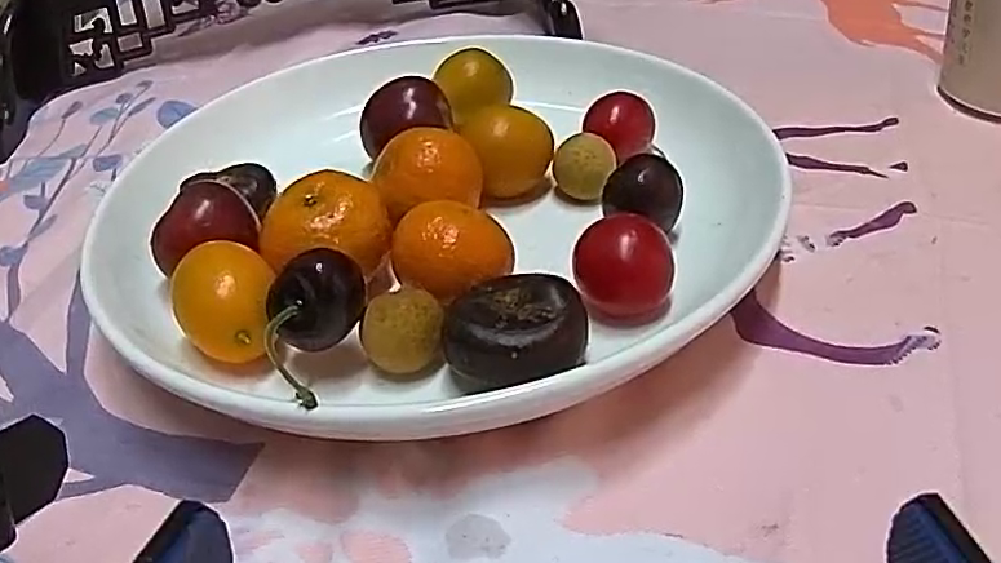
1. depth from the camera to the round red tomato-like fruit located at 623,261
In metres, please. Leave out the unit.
0.234
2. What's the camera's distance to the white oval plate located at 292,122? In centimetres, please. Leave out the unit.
35.0
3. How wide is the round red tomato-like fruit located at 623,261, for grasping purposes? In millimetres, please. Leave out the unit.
30
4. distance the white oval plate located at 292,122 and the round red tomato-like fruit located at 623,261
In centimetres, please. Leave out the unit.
19.7
